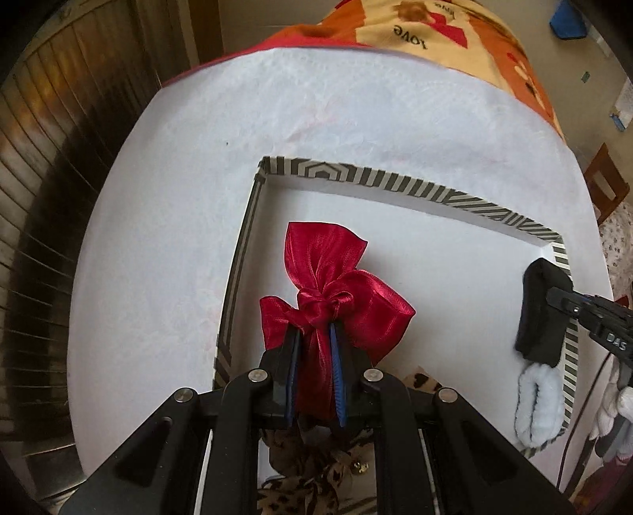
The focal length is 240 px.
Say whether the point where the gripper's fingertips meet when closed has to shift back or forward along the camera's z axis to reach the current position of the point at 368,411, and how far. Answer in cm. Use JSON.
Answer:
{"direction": "back", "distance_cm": 6.5}

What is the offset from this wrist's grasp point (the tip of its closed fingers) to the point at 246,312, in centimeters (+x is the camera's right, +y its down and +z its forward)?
(-4.5, -0.4, 2.0)

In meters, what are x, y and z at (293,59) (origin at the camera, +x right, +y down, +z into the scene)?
(-0.024, -0.221, 0.190)

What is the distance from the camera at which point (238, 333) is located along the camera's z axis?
13.8cm

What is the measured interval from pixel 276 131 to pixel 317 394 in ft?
0.701

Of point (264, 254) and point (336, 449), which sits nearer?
point (336, 449)

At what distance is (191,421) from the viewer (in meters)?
0.055

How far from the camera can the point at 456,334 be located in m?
0.161

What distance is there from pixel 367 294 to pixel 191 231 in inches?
5.34

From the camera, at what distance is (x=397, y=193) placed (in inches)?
6.98

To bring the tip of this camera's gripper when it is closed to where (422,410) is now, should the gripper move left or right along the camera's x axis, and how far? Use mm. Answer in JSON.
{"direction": "right", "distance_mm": 35}

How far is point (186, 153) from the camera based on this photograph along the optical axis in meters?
0.189

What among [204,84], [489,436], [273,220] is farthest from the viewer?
[204,84]

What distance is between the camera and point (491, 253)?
0.620ft

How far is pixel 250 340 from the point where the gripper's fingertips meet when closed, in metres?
0.046

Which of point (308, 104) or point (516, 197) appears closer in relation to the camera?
point (308, 104)

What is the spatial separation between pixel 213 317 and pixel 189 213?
8.5 cm

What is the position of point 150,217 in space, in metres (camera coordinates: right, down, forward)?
(-0.139, -0.040, 0.166)

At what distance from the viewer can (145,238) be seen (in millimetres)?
160

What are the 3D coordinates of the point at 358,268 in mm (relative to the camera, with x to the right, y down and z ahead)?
(30, 2, 170)

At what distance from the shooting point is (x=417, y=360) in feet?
0.501

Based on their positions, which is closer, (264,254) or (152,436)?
(152,436)

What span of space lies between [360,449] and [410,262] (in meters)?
0.136

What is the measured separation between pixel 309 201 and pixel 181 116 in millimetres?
178

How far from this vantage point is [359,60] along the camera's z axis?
0.195 m

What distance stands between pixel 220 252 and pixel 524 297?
0.914 ft

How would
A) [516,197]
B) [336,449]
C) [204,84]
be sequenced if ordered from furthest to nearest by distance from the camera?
[516,197] → [204,84] → [336,449]
